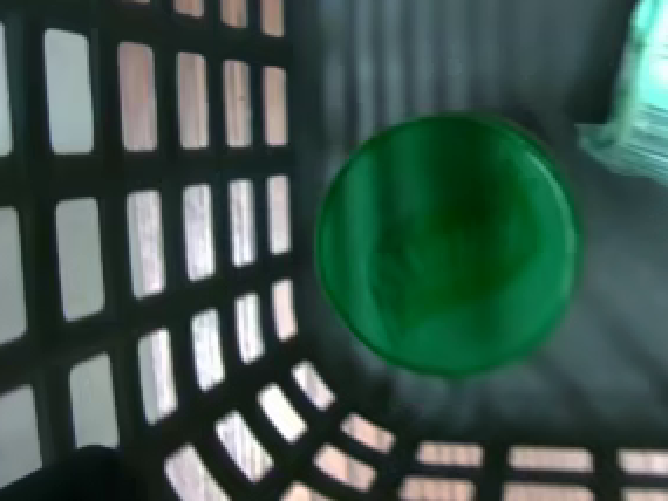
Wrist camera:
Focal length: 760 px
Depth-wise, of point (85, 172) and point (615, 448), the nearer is point (85, 172).
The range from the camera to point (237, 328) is 0.24 m.
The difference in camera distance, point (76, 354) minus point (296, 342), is -0.09 m.
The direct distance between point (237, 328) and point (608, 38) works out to 0.15 m.
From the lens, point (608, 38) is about 0.24 m away.
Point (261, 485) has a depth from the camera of 0.22 m.
